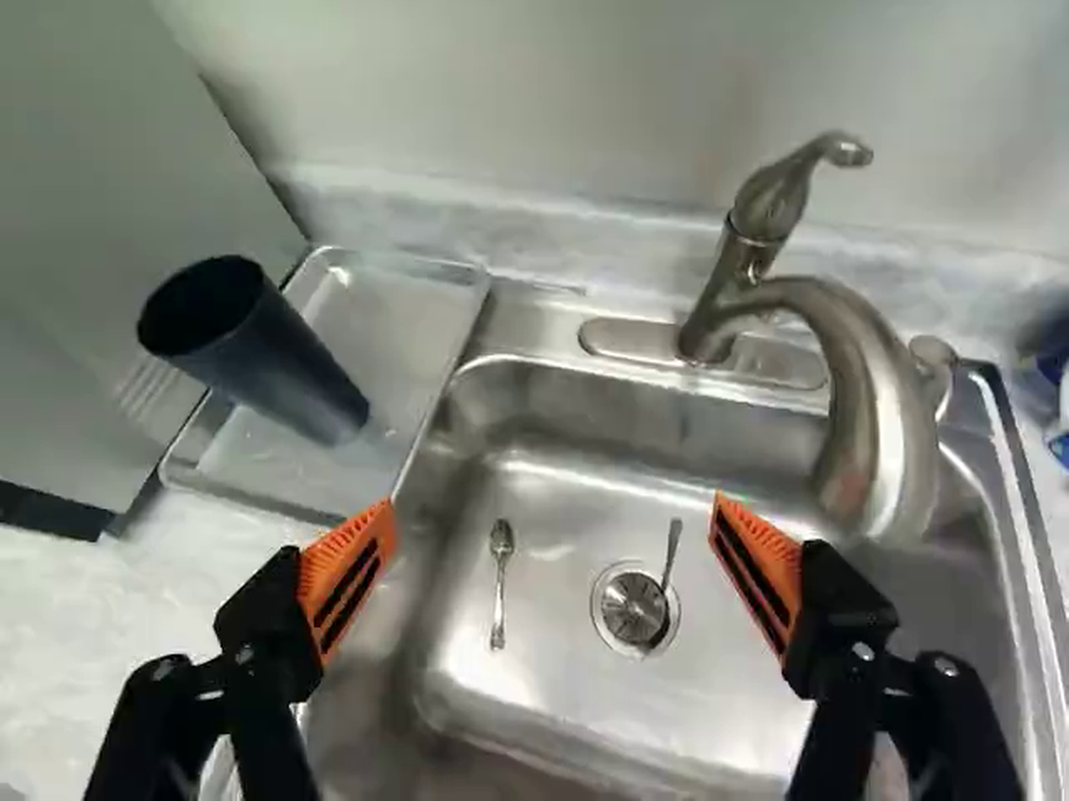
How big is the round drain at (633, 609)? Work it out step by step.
Physical span ~ 10.2 cm
Endpoints: (608, 643), (658, 577)
Apparent span = sqrt((658 - 608)**2 + (643 - 577)**2) = 83 px
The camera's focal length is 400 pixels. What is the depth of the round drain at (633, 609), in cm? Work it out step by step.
Distance = focal length * physical span / apparent span = 400 * 10.2 / 83 = 49.2 cm
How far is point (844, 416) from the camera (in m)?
0.188
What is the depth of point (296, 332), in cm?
30.5
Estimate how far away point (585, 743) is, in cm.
44.7
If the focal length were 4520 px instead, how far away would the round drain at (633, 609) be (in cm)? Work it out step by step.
Distance = focal length * physical span / apparent span = 4520 * 10.2 / 83 = 555.5 cm
